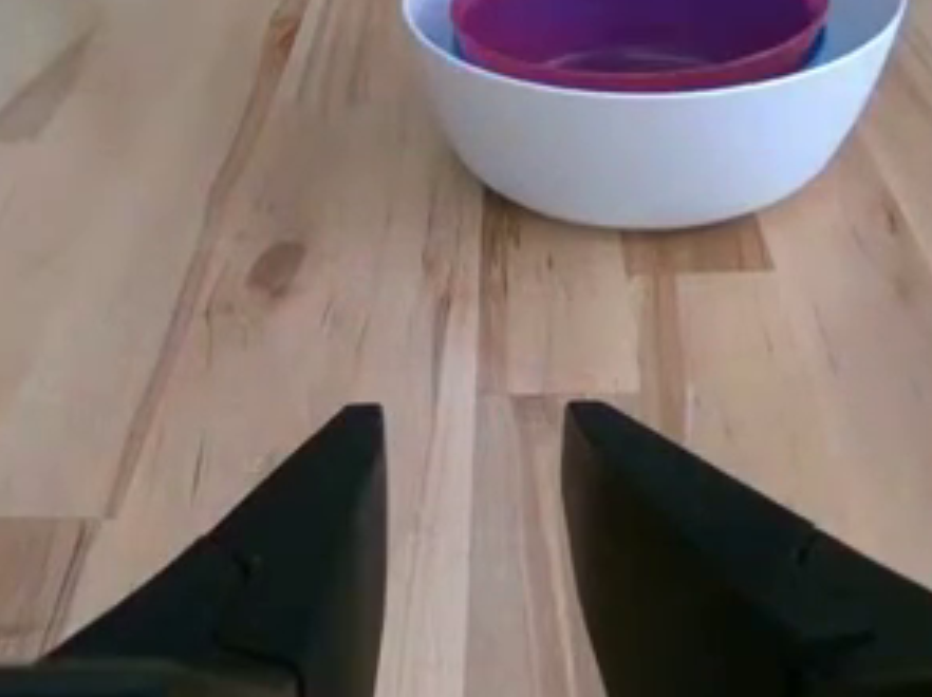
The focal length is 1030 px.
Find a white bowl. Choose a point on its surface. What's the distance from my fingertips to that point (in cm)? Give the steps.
Where the fingertips would meet: at (484, 439), depth ≈ 10.9 cm
White bowl: at (641, 163), depth ≈ 29.8 cm
Ahead = object depth − fingertip depth = 29.8 − 10.9 = 18.9 cm
Right of the fingertips ≈ 6.4 cm
Down from the fingertips ≈ -4.8 cm
Distance = √(ahead² + right² + down²) = √(18.9² + 6.4² + (-4.8)²) = 20.5 cm
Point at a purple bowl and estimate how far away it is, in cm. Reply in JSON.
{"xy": [607, 11], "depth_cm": 38.5}
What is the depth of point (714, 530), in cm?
7.5
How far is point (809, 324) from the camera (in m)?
0.289
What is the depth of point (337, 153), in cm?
39.0
